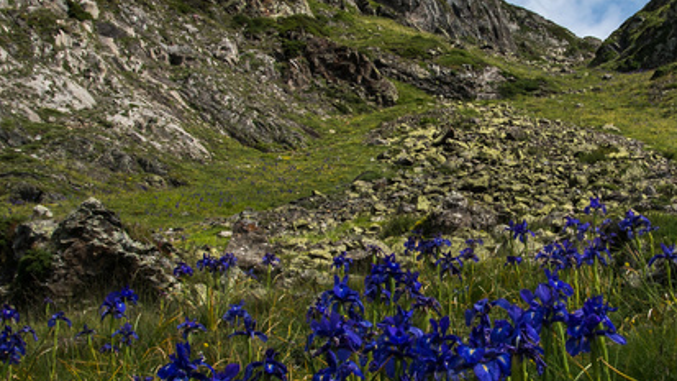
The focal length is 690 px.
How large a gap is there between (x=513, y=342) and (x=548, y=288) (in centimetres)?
51

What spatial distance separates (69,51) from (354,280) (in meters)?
36.2

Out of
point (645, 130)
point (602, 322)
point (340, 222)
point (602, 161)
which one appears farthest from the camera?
point (645, 130)

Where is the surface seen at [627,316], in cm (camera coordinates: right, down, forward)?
(274, 120, 627)

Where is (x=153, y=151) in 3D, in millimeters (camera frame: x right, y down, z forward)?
(-8476, -1998, 35779)

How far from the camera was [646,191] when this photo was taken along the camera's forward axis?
699 inches

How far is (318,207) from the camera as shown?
890 inches

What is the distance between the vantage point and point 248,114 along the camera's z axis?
44.9 m

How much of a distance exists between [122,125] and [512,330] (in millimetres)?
36547

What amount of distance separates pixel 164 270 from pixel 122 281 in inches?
22.3

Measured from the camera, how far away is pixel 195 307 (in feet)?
28.4

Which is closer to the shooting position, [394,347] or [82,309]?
[394,347]

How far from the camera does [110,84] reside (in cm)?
4048

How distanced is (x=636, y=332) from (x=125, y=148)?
31845 mm

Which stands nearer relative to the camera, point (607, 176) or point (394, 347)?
point (394, 347)

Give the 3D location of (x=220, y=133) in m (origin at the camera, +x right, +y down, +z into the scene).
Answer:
(-6.36, -3.39, 41.88)

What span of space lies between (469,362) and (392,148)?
103 feet

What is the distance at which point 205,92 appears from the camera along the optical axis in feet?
148

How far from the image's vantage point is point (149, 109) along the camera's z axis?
130 ft

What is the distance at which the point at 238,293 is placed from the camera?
9.46 m

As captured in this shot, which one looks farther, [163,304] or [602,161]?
[602,161]

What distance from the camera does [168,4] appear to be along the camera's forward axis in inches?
2135

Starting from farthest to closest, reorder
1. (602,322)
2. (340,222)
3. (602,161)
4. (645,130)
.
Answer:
(645,130)
(602,161)
(340,222)
(602,322)
